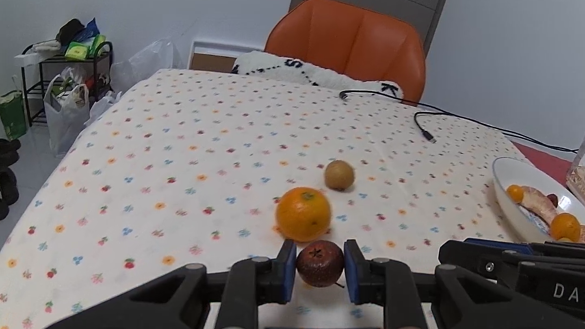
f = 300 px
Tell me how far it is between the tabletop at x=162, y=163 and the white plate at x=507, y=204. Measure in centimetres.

34.1 cm

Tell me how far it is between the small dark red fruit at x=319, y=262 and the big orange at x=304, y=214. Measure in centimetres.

6.1 cm

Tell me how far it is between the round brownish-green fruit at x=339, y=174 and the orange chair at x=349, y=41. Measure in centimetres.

73.4 cm

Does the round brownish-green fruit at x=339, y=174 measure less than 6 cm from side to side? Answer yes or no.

Yes

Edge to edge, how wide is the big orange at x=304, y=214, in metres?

0.038 m

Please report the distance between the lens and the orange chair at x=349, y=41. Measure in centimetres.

87.0 cm

